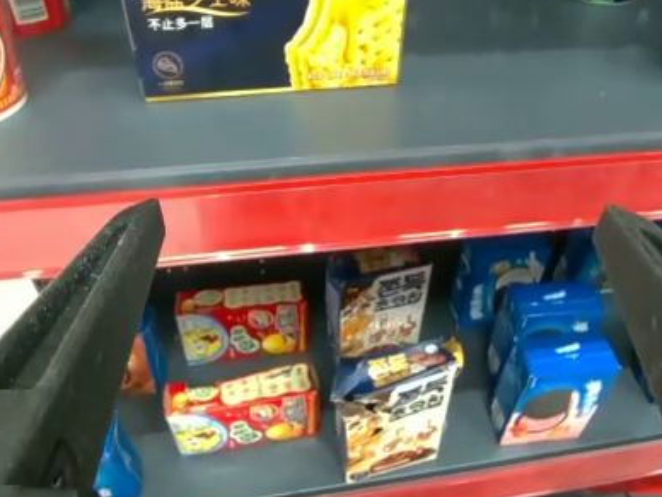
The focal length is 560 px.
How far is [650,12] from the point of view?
0.45 m

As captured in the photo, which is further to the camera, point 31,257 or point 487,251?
point 487,251

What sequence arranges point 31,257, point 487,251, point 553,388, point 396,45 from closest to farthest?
point 31,257 → point 396,45 → point 553,388 → point 487,251

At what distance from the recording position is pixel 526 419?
57.5cm

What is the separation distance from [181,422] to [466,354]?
0.35 m

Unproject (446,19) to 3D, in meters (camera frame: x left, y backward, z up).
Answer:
(-0.089, -0.430, 0.177)

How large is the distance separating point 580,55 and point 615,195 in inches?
5.48

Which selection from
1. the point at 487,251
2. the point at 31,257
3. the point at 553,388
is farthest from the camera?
the point at 487,251

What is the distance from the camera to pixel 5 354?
0.08m

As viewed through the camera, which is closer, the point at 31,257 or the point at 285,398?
the point at 31,257

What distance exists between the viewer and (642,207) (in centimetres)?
31.9

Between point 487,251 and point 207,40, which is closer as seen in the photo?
point 207,40

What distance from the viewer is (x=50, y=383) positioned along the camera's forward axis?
78 mm

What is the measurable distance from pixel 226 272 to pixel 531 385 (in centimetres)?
35.8

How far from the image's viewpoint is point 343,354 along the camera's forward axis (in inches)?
25.63

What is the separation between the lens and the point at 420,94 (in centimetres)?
34.5

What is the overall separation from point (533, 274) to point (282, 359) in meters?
0.33

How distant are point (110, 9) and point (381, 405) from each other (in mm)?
391

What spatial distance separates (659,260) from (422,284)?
510 mm

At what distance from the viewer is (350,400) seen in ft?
1.56

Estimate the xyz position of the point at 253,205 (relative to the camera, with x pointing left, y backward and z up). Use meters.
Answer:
(0.039, -0.278, 0.021)

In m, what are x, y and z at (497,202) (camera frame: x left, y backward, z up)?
(-0.090, -0.300, 0.025)

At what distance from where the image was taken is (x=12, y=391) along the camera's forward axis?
0.249 ft
